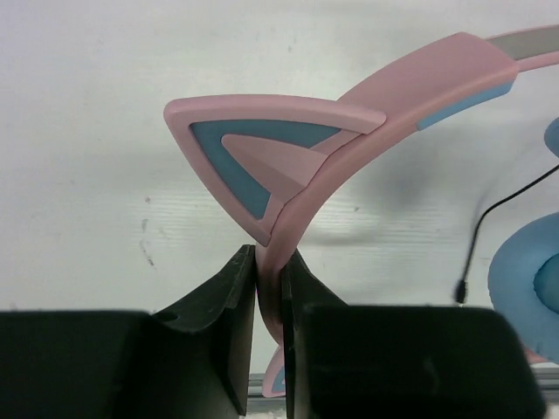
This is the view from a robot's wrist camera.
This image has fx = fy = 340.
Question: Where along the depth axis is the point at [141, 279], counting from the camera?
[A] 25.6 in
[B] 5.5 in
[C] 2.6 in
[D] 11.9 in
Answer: D

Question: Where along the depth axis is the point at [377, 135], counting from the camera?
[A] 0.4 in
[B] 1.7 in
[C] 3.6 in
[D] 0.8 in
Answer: C

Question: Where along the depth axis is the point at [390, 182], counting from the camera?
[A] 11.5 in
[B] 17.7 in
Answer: A

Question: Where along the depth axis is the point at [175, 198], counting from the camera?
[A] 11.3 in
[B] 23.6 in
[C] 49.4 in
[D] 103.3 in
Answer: A

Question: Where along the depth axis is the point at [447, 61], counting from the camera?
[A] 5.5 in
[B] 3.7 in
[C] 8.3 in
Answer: B

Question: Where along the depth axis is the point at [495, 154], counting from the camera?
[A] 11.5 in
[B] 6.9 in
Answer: A

